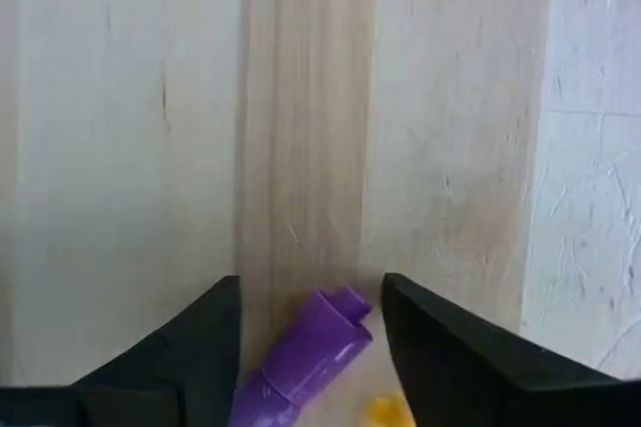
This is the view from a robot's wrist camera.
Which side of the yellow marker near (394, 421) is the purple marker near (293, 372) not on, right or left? right
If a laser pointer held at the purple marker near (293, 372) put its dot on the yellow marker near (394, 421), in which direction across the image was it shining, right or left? right
